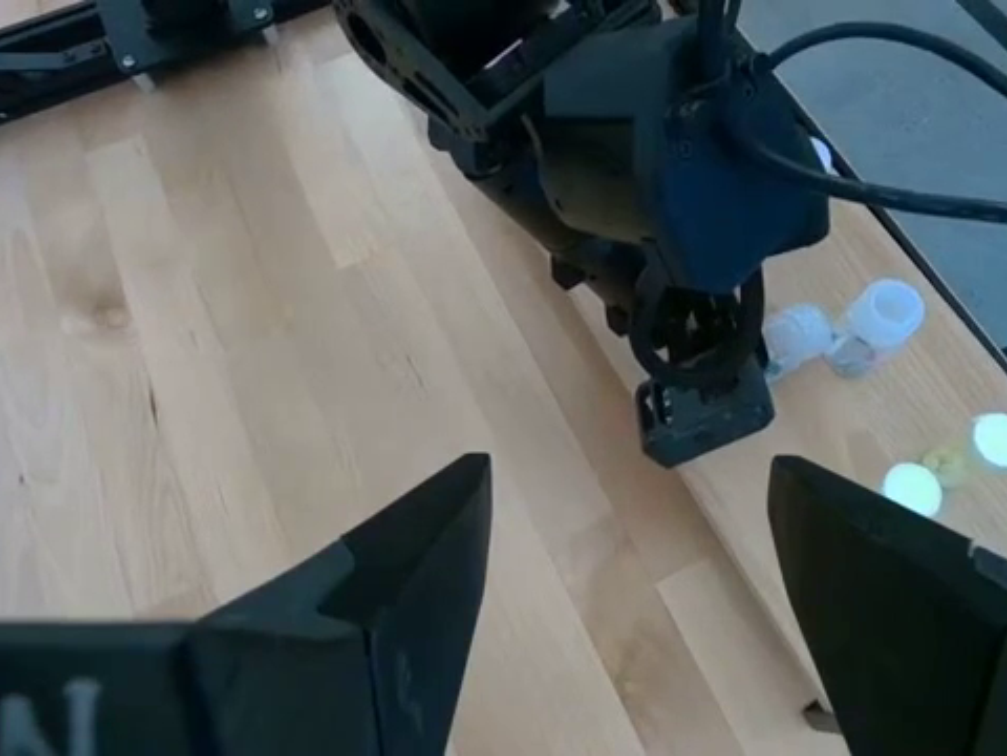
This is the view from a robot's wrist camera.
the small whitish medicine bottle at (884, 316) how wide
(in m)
0.032 m
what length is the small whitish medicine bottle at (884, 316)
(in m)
0.064 m
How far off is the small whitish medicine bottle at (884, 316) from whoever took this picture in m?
0.343 m
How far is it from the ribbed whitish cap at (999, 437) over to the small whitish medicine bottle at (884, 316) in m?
0.079 m
